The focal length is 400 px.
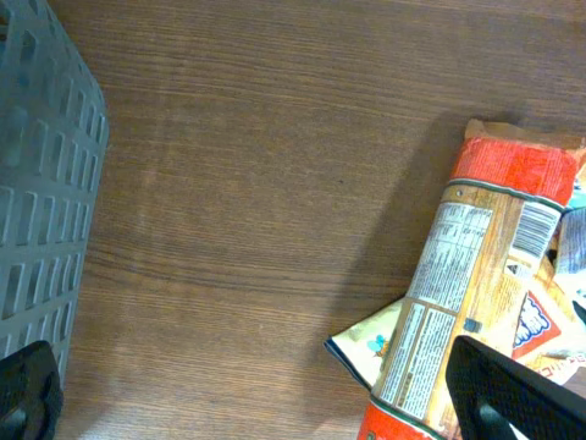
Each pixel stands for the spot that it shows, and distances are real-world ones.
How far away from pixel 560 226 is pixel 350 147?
17.3 centimetres

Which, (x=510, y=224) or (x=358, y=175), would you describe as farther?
(x=358, y=175)

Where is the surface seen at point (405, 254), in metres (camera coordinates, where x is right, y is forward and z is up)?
(0.096, 0.353, -0.030)

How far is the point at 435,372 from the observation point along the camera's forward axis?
0.927ft

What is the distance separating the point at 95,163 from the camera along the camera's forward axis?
1.015 feet

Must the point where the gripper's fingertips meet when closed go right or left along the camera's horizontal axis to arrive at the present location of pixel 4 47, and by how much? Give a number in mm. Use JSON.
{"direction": "left", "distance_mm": 115}

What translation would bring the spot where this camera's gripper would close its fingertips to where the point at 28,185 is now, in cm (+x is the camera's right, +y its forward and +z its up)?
(-13.2, 10.4, 5.3)

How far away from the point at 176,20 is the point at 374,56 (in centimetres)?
18.0

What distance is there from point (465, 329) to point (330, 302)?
0.348ft

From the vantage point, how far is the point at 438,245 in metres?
0.314

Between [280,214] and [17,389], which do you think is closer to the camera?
[17,389]

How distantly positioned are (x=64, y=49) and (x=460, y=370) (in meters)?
0.255

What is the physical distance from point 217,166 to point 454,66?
0.229 metres

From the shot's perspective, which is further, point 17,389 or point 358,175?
point 358,175

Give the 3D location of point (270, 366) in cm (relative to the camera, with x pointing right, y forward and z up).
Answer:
(-2.0, 33.7, -12.4)

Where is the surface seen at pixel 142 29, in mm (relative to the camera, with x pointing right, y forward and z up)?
(-135, 341, 170)

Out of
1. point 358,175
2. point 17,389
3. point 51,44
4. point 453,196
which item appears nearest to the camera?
point 17,389

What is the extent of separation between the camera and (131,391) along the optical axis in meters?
0.324

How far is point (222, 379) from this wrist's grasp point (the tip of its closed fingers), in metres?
0.264

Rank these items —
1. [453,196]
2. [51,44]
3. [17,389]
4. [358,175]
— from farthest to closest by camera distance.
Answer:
[358,175] > [453,196] > [51,44] > [17,389]

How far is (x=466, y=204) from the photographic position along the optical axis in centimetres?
31.4

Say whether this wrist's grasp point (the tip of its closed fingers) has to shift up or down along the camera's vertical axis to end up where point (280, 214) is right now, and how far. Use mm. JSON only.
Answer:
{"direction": "up", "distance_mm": 39}

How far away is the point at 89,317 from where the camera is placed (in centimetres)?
32.4

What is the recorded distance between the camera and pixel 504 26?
37.3 centimetres

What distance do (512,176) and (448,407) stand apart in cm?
17.3

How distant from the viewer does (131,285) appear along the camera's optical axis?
1.077 ft

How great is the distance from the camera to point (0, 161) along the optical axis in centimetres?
16.9
